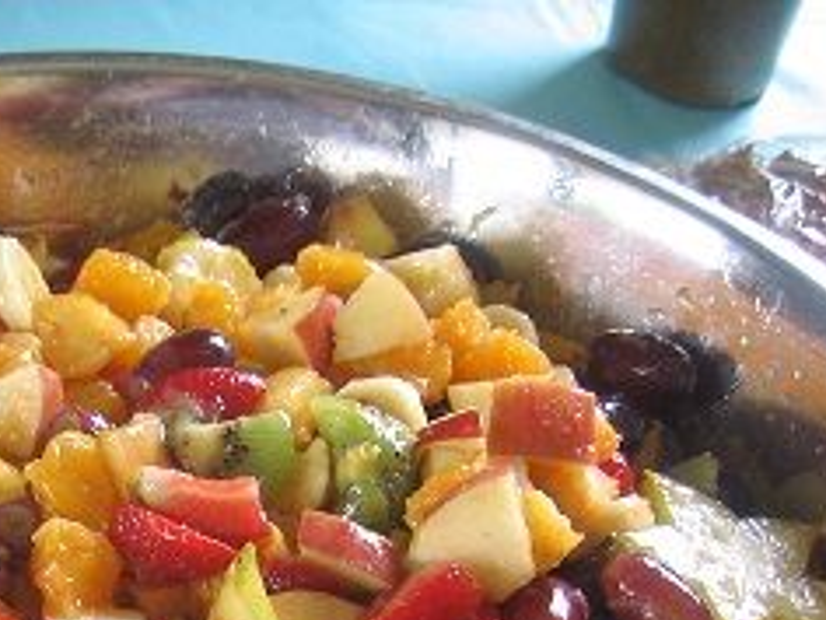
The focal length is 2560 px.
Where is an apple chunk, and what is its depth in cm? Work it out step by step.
Location: (481, 534)
Edges: (414, 569), (523, 492)
Span in the image = √((523 − 414)² + (569 − 492)²) = 133 px
Physical span ≈ 2.8 cm
Distance from the camera = focal length × physical span ÷ span in the image = 2560 × 2.8 ÷ 133 = 53.9 cm
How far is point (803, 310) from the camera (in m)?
0.590
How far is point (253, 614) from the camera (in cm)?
51.6
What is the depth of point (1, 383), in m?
0.573
